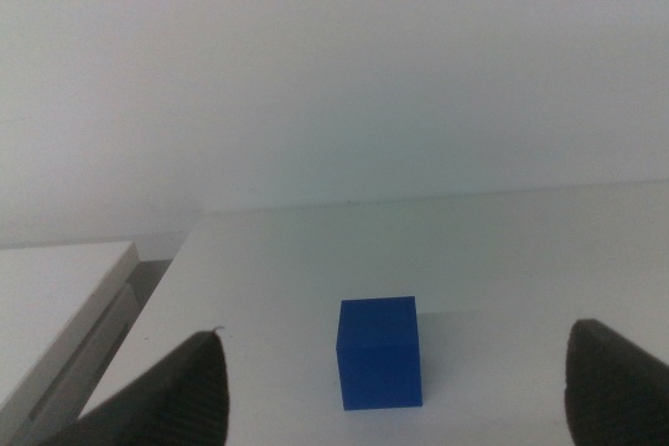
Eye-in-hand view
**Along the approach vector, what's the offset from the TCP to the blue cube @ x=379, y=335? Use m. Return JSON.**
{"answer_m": 0.197}

